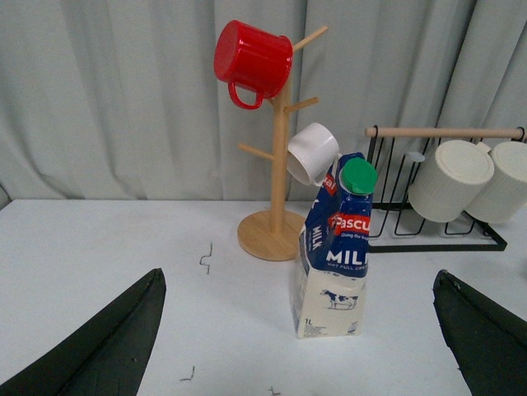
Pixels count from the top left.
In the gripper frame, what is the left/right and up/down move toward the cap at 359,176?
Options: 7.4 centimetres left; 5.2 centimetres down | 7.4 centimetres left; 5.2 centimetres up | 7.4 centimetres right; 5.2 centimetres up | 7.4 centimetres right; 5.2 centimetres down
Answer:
7.4 centimetres right; 5.2 centimetres down
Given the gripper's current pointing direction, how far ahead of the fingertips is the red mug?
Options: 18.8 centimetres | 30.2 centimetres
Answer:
30.2 centimetres
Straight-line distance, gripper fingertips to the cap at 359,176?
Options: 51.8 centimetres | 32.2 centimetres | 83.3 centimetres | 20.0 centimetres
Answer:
20.0 centimetres
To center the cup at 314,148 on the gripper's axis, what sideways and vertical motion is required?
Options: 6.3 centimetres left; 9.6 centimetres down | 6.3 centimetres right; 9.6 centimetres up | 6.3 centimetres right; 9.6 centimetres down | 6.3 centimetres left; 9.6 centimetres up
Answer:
6.3 centimetres right; 9.6 centimetres down
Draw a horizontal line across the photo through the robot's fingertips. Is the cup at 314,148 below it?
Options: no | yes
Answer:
no
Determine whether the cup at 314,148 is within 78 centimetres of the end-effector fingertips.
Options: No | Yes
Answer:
Yes
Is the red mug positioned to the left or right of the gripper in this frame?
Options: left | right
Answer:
left
